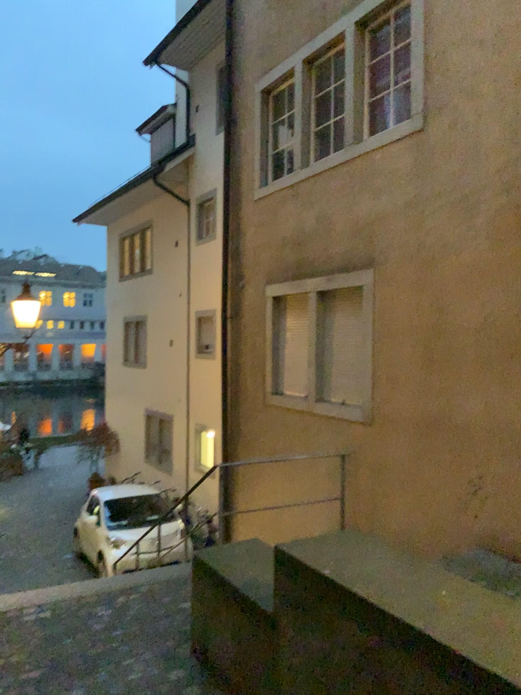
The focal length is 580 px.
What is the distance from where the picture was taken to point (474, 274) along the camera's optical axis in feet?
15.1

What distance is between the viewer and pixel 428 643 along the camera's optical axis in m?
2.01

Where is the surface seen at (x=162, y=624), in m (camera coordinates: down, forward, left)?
(1.98, 4.02, 0.67)

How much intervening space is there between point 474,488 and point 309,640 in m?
2.48

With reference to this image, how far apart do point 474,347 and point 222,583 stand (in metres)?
2.66

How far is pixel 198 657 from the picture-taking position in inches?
140

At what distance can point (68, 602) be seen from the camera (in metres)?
4.38

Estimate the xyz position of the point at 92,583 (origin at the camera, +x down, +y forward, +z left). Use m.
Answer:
(2.03, 4.80, 1.39)

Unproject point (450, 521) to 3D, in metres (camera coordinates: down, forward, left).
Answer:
(1.51, 4.81, -1.59)

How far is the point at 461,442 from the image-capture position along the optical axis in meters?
4.72

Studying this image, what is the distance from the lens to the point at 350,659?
92.5 inches

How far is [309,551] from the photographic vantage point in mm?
2740

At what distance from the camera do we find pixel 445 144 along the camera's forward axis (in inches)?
192

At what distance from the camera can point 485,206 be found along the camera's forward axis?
4.52 m

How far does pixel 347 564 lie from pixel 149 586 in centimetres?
270
